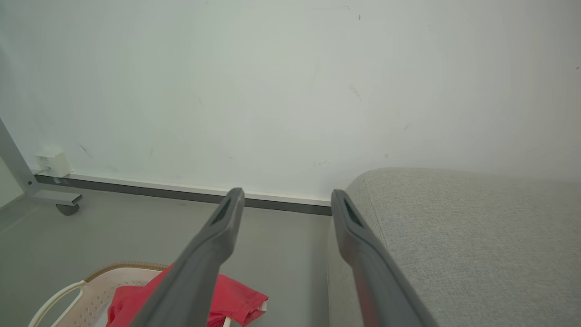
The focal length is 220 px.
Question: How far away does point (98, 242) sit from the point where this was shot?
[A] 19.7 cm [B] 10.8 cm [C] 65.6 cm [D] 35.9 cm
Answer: [C] 65.6 cm

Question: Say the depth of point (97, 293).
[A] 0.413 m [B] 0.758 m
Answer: [A] 0.413 m

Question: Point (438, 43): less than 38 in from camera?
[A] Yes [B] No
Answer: [A] Yes

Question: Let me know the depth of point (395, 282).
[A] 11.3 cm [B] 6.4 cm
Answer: [B] 6.4 cm

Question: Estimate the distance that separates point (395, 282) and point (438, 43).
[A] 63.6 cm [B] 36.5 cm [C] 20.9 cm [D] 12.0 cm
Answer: [A] 63.6 cm

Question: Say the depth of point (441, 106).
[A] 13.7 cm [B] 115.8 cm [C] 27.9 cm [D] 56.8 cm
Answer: [D] 56.8 cm

